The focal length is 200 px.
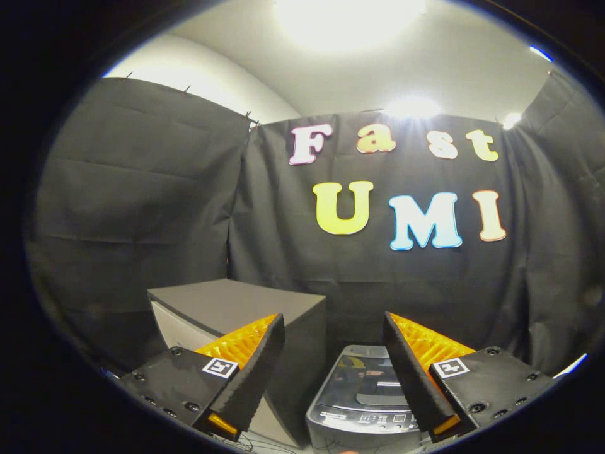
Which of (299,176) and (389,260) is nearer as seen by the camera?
(389,260)

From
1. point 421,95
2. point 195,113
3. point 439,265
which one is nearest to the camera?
point 439,265

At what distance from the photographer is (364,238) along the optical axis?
83.6 centimetres

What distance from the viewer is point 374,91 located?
172.5cm

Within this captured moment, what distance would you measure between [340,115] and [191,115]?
2.895ft

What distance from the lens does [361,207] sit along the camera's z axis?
860 millimetres

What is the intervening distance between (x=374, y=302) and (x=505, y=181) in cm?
92.3

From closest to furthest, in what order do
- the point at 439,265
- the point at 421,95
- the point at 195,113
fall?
the point at 439,265 → the point at 195,113 → the point at 421,95

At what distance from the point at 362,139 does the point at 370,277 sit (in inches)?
30.23

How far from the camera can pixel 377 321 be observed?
2.432 ft

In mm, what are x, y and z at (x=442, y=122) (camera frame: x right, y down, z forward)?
(695, -647, 734)

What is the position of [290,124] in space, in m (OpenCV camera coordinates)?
(-0.099, -0.709, 1.088)

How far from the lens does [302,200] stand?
95.3 centimetres

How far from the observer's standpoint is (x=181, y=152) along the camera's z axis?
864 millimetres

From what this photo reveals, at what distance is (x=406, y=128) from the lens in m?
0.82

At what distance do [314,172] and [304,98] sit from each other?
1.87 meters

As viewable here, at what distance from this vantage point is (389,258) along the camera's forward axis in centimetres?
77.8

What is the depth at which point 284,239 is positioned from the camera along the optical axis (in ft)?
3.14

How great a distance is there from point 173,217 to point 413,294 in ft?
3.85

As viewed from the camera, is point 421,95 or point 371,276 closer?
point 371,276

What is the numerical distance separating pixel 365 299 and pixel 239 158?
1119mm

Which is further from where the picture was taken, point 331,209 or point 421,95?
point 421,95

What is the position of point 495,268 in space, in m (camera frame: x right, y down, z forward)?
(0.803, 0.207, 0.548)
